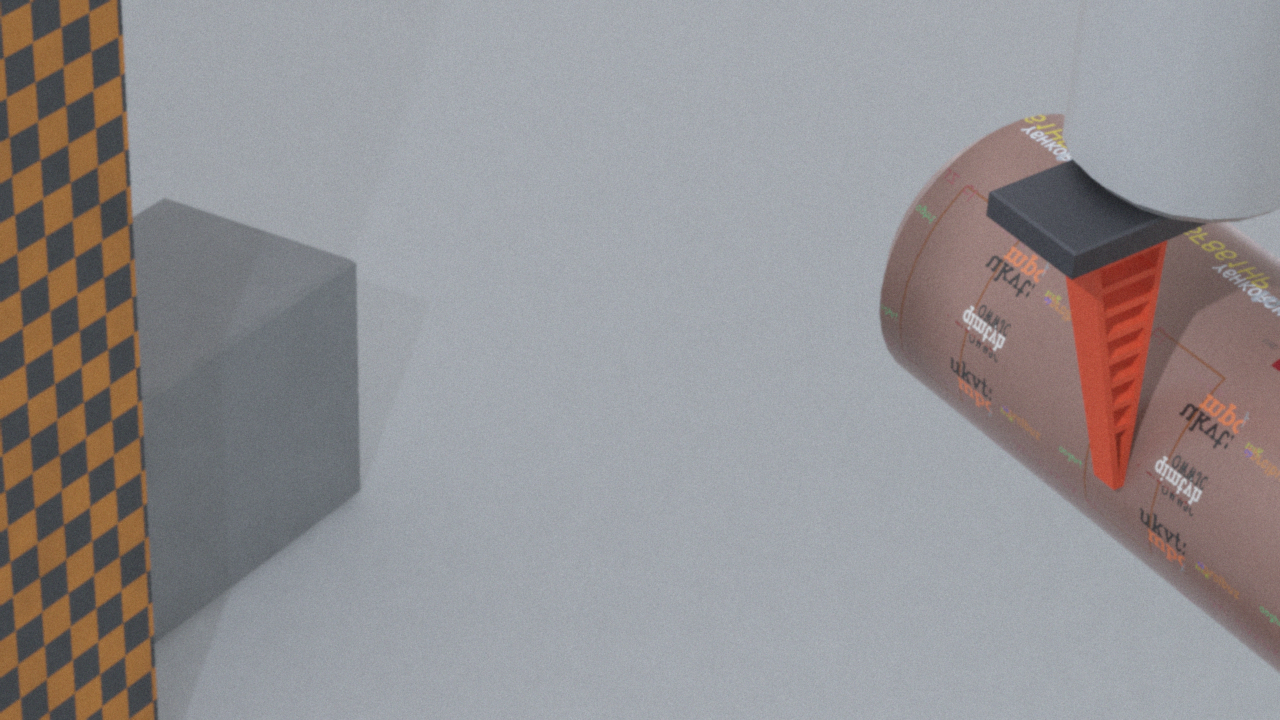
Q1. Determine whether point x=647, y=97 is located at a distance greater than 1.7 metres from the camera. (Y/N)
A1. Y

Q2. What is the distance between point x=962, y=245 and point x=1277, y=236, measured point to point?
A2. Roughly 2.58 metres in a straight line.

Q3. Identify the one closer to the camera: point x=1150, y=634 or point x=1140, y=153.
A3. Going with point x=1140, y=153.

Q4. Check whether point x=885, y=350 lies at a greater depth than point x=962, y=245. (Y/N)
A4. Y

